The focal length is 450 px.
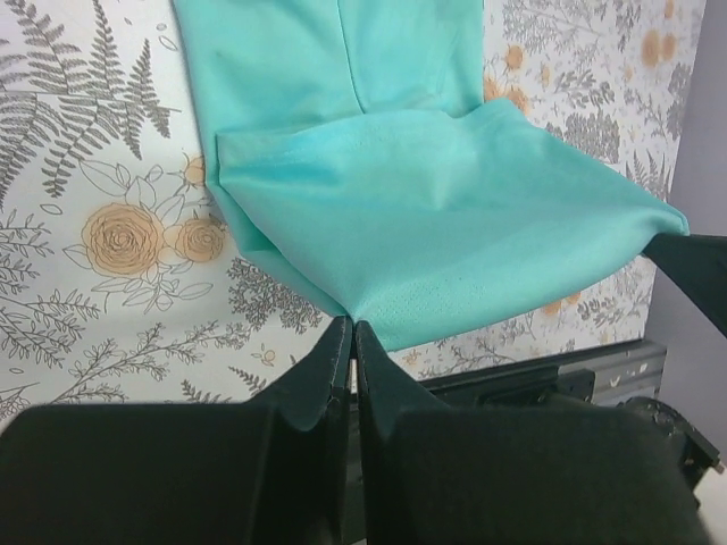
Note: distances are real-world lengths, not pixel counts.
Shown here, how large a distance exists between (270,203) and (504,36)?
0.877 ft

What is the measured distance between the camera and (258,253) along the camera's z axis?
23.2 centimetres

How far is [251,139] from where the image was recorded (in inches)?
9.93

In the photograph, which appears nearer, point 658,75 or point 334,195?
point 334,195

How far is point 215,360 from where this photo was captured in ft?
0.917

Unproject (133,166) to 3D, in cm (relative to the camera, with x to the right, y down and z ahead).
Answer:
(-11.8, -5.9, 23.6)

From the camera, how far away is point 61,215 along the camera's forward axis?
0.223m

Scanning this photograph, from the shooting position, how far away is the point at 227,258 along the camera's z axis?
0.273m

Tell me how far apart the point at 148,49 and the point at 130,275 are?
0.394 ft

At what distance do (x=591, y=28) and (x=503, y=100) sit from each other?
178 millimetres

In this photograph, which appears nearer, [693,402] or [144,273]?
[144,273]

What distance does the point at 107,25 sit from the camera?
0.219 metres

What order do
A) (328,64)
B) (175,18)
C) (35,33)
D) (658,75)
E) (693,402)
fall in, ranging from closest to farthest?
(35,33), (175,18), (328,64), (658,75), (693,402)

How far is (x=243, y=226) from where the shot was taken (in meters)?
0.242

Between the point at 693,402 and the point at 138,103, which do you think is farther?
the point at 693,402

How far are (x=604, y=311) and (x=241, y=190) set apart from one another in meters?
0.473

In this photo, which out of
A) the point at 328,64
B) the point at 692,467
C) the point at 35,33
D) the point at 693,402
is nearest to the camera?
the point at 35,33

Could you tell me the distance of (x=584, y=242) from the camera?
20.5 centimetres

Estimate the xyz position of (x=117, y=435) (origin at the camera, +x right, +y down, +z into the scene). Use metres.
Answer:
(-0.017, 0.012, 0.032)

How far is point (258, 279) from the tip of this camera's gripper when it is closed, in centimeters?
15.0

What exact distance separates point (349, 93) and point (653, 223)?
0.634ft

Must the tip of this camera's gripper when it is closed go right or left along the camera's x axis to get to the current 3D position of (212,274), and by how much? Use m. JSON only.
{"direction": "left", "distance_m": 0.084}

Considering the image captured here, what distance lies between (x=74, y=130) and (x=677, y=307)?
0.721m

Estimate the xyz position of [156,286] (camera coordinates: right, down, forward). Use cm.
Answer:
(-11.3, 0.6, 25.3)

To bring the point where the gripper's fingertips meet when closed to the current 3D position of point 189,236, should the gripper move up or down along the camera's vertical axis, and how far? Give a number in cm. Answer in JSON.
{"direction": "up", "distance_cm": 4.1}

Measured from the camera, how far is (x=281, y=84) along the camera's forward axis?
0.261m

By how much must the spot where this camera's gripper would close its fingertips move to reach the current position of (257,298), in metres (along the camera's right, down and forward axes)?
(-0.061, -0.004, 0.138)
